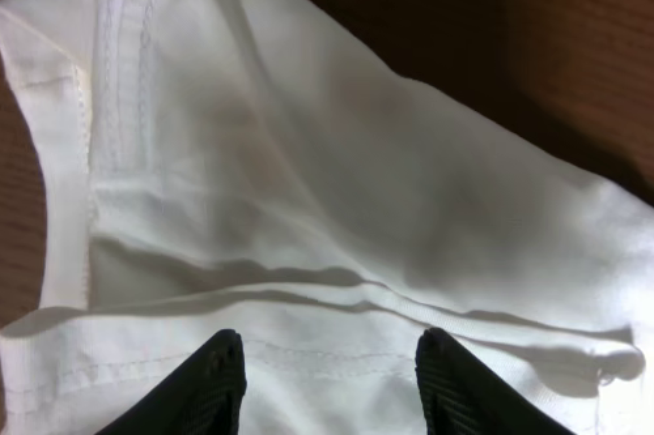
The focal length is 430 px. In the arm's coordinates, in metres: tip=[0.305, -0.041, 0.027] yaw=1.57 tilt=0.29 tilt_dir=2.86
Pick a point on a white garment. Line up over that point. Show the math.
White garment: pixel (297, 205)
Where the gripper would land: (319, 291)
Gap right in the picture ≈ -0.007 m
Gap up in the picture ≈ 0.027 m
Picture right, in the arm's axes = (cos(yaw), sin(yaw)) = (cos(1.57), sin(1.57)) = (0.001, 1.000)
Picture up, in the arm's axes = (-sin(yaw), cos(yaw)) = (-1.000, 0.001)
Move = gap right × picture right + gap up × picture up = -0.007 × (0.001, 1.000) + 0.027 × (-1.000, 0.001) = (-0.027, -0.007) m
Target = tip + move = (0.305, -0.041) + (-0.027, -0.007) = (0.278, -0.048) m
Distance to move = √((-0.027)² + (-0.007)²) = 0.028 m
Lined up before moving (within 0.02 m)? 0.028 ≥ 0.02, so no
